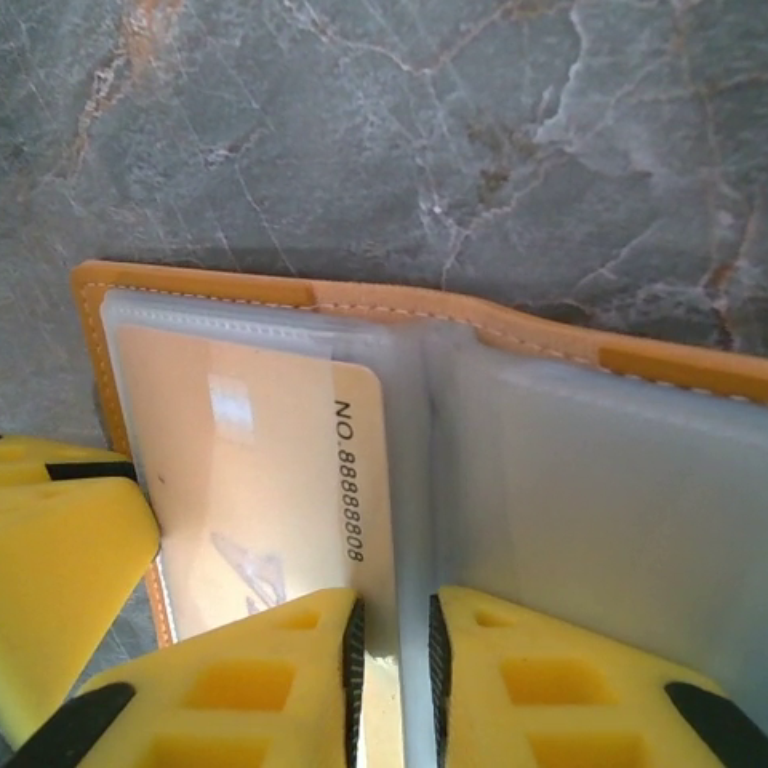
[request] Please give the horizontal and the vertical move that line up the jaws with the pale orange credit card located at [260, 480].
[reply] Left 2.1 centimeters, then up 1.8 centimeters.
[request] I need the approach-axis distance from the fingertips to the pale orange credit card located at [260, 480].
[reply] 0.9 centimeters.
